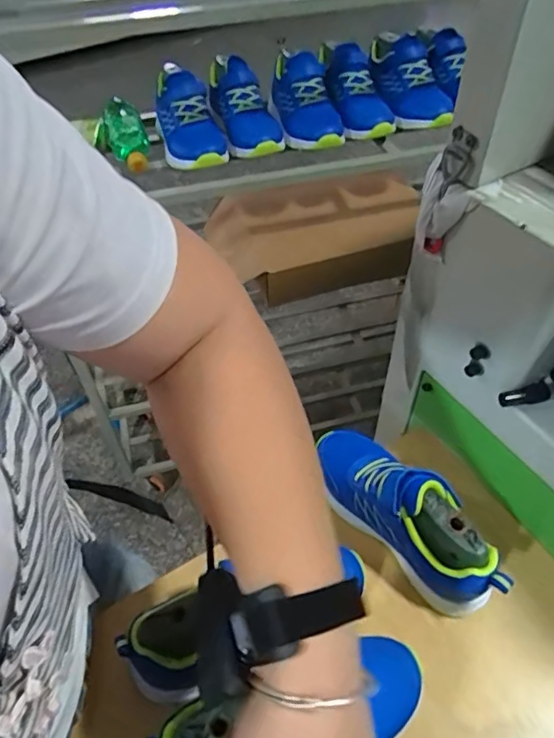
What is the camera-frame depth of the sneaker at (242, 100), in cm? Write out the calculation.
Opposite edges: (219, 55), (263, 156)
Actual size across the line of sight ≈ 18.0 cm
Size in the image = √((263 − 219)² + (156 − 55)²) = 110 px
Focal length ≈ 550 px
Distance = focal length × actual size / size in the image = 550 × 18.0 / 110 = 90.0 cm
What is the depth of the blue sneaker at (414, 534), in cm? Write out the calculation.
Opposite edges: (325, 434), (489, 599)
Actual size across the line of sight ≈ 22.5 cm
Size in the image = √((489 − 325)² + (599 − 434)²) = 233 px
Distance = focal length × actual size / size in the image = 550 × 22.5 / 233 = 53.1 cm
